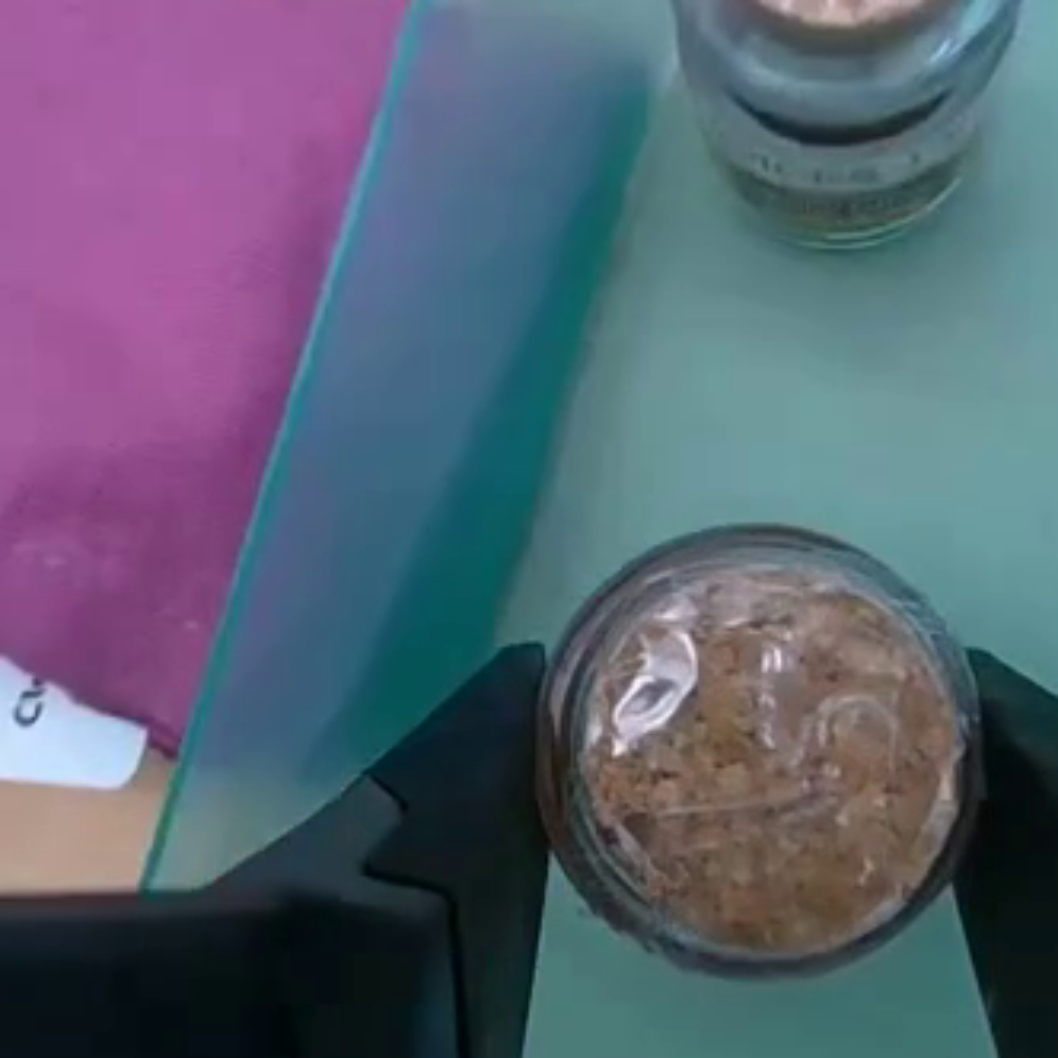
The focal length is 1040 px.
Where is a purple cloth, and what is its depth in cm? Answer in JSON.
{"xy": [68, 189], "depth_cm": 13.9}
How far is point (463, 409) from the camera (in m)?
0.138
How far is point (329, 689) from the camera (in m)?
0.122
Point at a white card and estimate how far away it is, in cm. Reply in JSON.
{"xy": [43, 740], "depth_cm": 14.6}
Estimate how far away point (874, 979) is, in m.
0.151
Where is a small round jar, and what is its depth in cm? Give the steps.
Location: (756, 699)
Opposite edges: (760, 527), (760, 973)
Size in the image = 973 − 527 = 446 px
Physical size ≈ 3.6 cm
Distance from the camera = focal length × physical size / size in the image = 1040 × 3.6 / 446 = 8.4 cm
